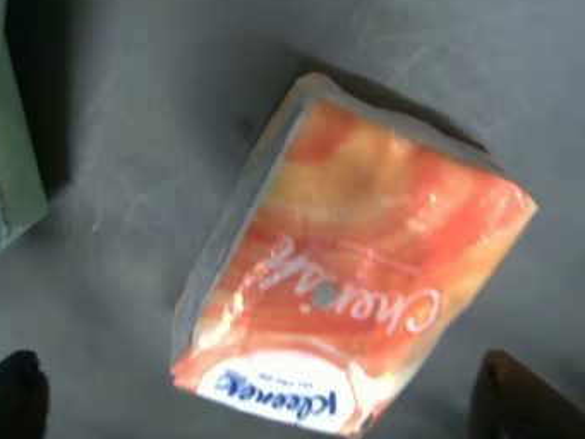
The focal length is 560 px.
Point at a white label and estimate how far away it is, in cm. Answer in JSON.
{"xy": [289, 386], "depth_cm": 11.5}
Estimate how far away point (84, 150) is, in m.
0.139
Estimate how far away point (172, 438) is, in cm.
17.1
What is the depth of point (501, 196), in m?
0.105
